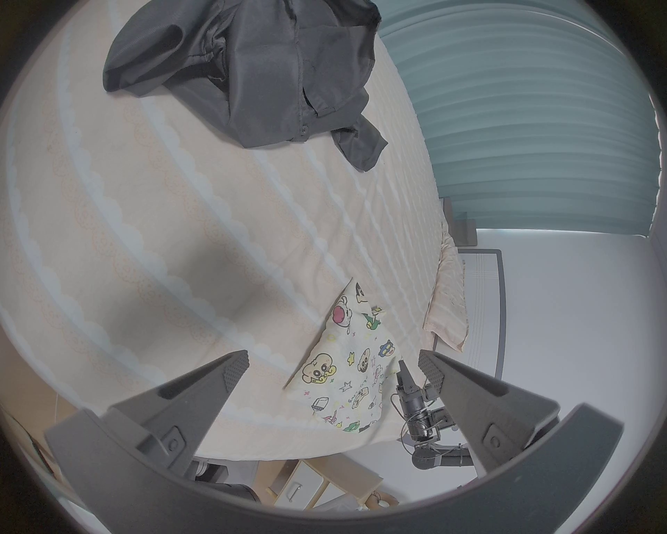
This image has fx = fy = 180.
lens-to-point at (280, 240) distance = 8.0 inches.
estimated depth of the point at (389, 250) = 16.8 inches.
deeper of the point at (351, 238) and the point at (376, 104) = The point at (376, 104).
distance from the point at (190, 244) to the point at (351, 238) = 9.2 inches.
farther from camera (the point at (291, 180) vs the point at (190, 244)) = The point at (291, 180).
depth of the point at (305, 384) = 7.8 inches.
